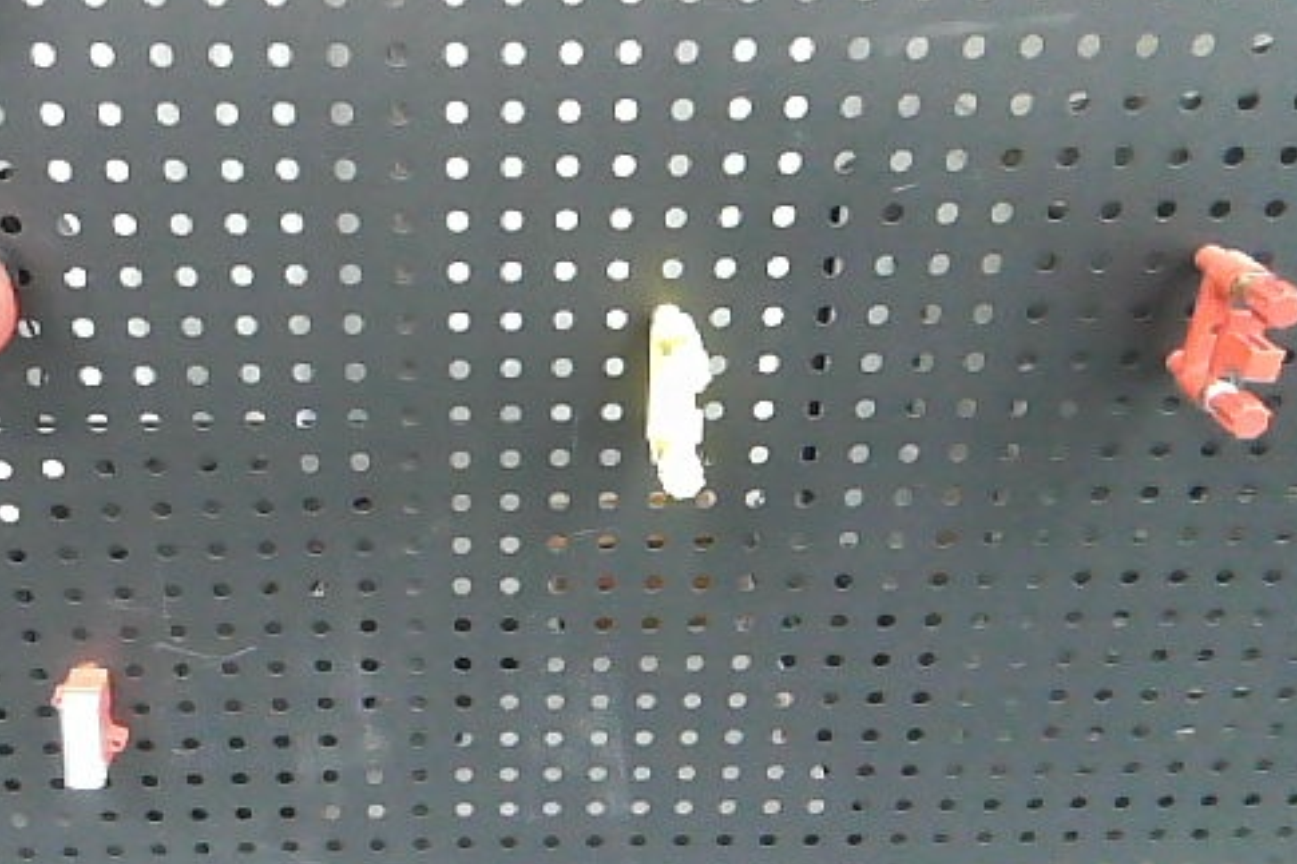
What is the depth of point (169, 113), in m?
0.362
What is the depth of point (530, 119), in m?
0.367
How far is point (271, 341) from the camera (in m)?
0.394
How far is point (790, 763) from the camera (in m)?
0.469
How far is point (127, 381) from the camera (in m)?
0.396
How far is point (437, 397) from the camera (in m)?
0.407
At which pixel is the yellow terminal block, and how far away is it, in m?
(675, 421), 0.367 m
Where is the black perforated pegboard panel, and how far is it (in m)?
(252, 413), 0.404 m
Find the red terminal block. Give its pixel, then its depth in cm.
(1231, 346), 37.2 cm
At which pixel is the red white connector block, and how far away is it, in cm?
(92, 734), 43.7 cm
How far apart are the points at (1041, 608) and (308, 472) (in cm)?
25.1
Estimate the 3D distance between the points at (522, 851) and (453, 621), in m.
0.103
